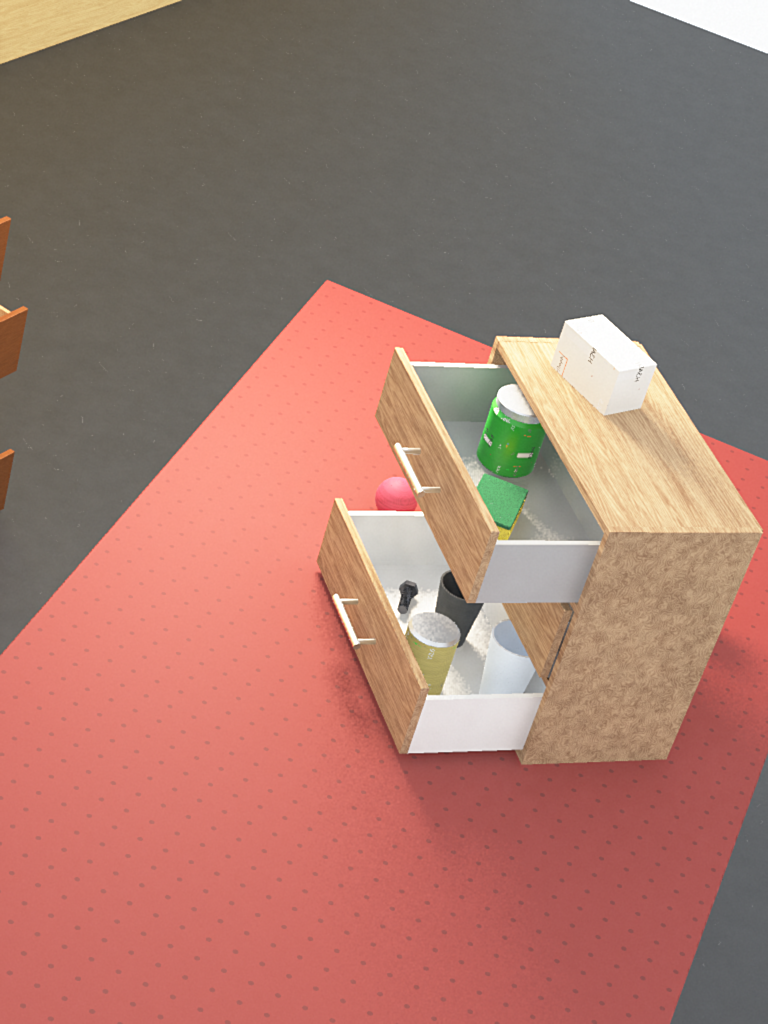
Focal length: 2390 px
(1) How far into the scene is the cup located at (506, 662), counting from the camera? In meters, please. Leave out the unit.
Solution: 3.31
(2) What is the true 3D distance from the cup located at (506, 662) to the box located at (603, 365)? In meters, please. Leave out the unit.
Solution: 0.43
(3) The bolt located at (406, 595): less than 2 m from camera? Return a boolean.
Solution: false
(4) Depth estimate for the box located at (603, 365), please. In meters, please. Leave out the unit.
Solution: 3.28
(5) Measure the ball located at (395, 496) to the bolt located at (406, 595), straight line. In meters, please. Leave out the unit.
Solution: 0.21
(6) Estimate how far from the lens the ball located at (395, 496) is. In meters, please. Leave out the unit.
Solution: 3.65
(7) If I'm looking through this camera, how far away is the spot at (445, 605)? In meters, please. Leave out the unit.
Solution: 3.41
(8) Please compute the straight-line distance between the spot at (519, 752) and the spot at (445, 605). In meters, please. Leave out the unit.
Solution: 0.24
